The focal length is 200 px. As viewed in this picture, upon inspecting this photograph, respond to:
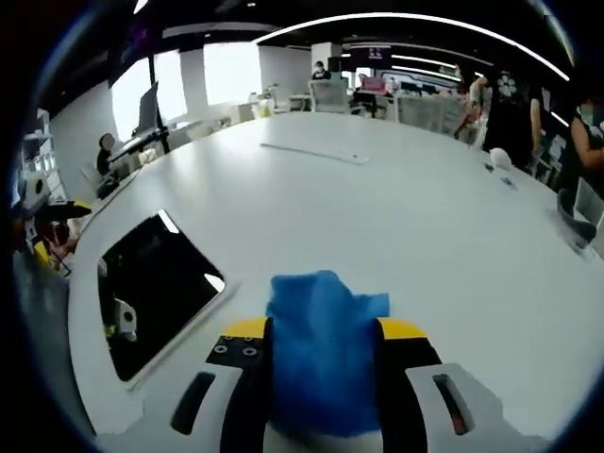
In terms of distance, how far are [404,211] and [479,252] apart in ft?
0.368

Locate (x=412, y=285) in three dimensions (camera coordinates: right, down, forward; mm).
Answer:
(85, 47, 153)

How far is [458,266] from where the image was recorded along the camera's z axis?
6.42 inches

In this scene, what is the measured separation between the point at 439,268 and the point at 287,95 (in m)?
3.761

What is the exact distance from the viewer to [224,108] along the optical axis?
3.940 metres

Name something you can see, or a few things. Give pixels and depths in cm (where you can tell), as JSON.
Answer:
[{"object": "mirror", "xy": [156, 288]}, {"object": "blue cleaning cloth", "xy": [323, 363], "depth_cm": 9.9}]

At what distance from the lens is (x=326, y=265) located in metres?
0.175

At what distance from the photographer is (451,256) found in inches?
6.87

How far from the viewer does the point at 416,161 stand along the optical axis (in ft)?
1.217

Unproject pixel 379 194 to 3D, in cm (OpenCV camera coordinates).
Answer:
(9.0, -5.0, 26.4)

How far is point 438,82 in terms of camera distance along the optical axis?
130.12 inches

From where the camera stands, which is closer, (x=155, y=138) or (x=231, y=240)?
(x=231, y=240)

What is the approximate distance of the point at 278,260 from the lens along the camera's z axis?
7.15 inches

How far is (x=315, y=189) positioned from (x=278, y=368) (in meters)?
0.230

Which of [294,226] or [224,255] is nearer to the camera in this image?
[224,255]

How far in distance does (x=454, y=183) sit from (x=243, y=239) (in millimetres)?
369

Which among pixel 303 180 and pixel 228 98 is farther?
pixel 228 98

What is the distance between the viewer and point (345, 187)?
28.0 centimetres
